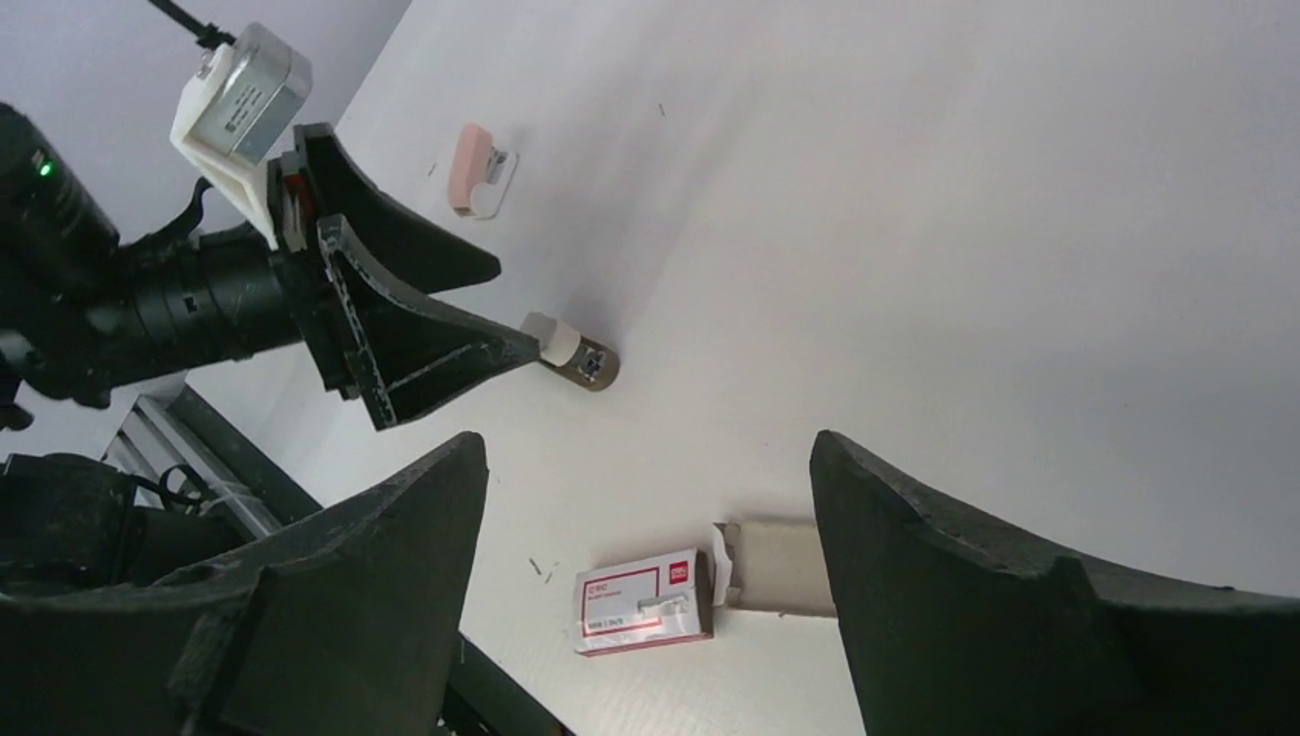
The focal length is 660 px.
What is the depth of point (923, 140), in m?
0.33
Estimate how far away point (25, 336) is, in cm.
25.1
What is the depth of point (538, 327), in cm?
36.2
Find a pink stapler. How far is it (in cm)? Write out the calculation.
Location: (485, 164)
Opposite edges: (461, 215), (492, 139)
Size in the image = sqrt((492 - 461)**2 + (215 - 139)**2) = 82 px
Real size ~ 6.3 cm
Depth = focal length * real size / size in the image = 660 * 6.3 / 82 = 50.7 cm
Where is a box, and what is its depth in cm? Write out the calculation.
Location: (643, 601)
Opposite edges: (635, 562), (648, 645)
Size in the image = sqrt((648 - 635)**2 + (645 - 562)**2) = 84 px
Real size ~ 3.7 cm
Depth = focal length * real size / size in the image = 660 * 3.7 / 84 = 29.1 cm
